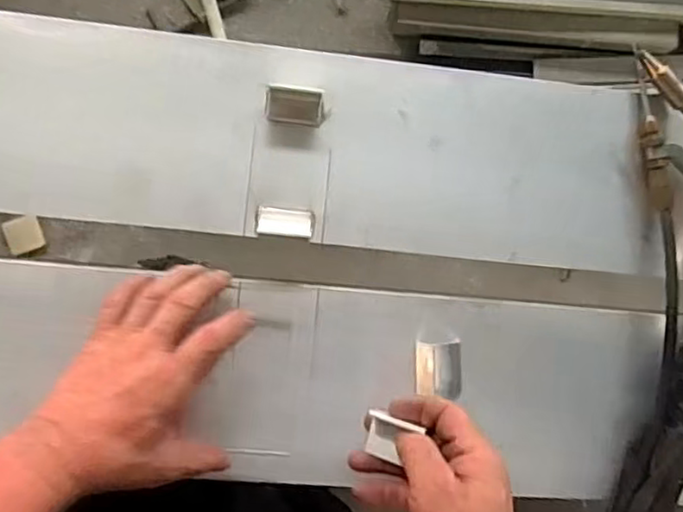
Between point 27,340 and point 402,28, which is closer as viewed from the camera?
point 27,340

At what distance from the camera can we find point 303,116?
50.3cm

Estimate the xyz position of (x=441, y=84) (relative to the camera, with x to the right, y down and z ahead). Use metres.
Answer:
(0.080, -0.138, 0.513)

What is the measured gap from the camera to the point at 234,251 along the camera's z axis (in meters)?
1.249

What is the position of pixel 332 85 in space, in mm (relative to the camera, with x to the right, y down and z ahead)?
(-7, -135, 506)

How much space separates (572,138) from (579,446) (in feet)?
0.828

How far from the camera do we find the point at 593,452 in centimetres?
53.5

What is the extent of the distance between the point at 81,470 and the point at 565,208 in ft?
1.299

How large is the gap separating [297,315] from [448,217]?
14.2 cm

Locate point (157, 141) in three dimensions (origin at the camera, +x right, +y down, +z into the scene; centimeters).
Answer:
(-14.3, -9.0, 50.5)

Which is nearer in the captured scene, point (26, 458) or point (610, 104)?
point (26, 458)

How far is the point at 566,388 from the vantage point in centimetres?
56.3

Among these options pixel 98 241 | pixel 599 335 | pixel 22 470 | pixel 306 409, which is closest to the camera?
pixel 22 470

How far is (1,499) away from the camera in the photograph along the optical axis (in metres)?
0.365

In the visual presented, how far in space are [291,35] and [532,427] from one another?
0.959 meters

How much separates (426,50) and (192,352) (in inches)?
39.96

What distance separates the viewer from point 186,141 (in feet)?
1.659

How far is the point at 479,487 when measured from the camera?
40.0 cm

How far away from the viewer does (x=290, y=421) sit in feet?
1.603

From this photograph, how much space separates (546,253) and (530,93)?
5.17 inches

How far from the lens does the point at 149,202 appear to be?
505 mm

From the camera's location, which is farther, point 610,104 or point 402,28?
point 402,28

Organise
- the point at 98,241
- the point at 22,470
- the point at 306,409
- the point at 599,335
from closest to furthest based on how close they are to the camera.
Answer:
the point at 22,470 → the point at 306,409 → the point at 599,335 → the point at 98,241
